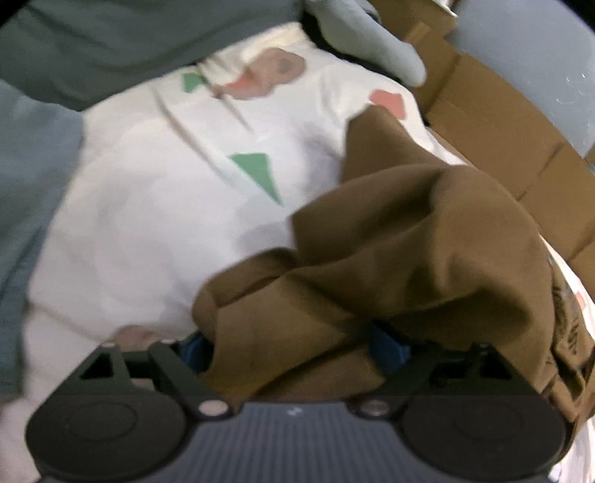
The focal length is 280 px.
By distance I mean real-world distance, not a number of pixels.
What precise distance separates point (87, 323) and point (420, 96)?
701 mm

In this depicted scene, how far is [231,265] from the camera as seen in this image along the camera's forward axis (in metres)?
0.15

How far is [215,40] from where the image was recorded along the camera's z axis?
0.28 meters

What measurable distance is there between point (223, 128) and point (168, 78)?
0.518 feet

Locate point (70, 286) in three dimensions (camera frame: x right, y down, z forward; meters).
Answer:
(-0.145, 0.017, 0.132)

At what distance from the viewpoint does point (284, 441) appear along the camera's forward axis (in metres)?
0.05

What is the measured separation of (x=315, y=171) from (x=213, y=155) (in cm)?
9.2

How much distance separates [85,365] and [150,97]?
0.32m

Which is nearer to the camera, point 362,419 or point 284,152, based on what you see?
point 362,419

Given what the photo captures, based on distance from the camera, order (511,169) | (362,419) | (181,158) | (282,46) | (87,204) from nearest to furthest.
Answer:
(362,419) < (87,204) < (181,158) < (282,46) < (511,169)

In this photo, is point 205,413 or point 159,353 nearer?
point 205,413

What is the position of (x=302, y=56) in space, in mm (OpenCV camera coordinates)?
(8, -294, 317)

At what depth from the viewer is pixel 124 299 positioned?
0.14 m

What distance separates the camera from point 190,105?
256mm

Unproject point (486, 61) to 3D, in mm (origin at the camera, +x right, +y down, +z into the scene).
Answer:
(401, -419, 358)

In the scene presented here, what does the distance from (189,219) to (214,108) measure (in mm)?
160

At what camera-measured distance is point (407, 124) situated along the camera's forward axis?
33.8 centimetres

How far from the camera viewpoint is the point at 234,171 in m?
0.21

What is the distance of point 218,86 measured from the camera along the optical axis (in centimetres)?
28.9

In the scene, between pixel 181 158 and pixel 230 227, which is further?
pixel 181 158

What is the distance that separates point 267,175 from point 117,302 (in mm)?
149

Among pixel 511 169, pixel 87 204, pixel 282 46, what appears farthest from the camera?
pixel 511 169

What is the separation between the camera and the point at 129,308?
13.8 centimetres
